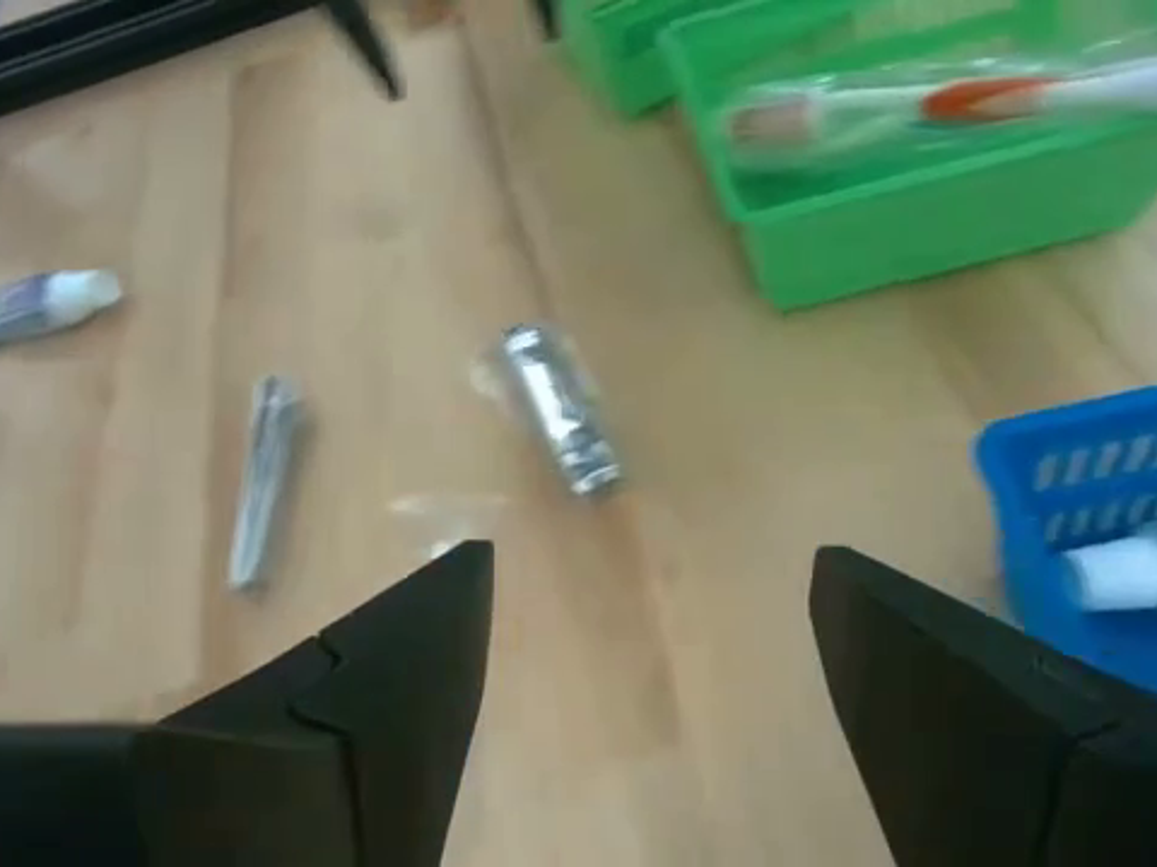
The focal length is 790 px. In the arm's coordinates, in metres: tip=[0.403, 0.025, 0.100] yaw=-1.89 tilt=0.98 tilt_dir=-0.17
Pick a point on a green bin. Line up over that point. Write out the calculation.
Green bin: pixel (897, 217)
Spot straight below the gripper: (728, 754)
Error right in the image ≈ 0.065 m
Error up in the image ≈ 0.137 m
Image right, in the arm's axes = (cos(yaw), sin(yaw)) = (cos(-1.89), sin(-1.89)) = (-0.314, -0.949)
Image up, in the arm's axes = (-sin(yaw), cos(yaw)) = (0.949, -0.314)
Move = error right × image right + error up × image up = 0.065 × (-0.314, -0.949) + 0.137 × (0.949, -0.314) = (0.110, -0.105) m
Goal = tip + move = (0.403, 0.025) + (0.110, -0.105) = (0.513, -0.080) m
Length of the move = √(0.110² + (-0.105)²) = 0.152 m
Lined up to begin with (within 0.02 m)? 0.152 ≥ 0.02, so no
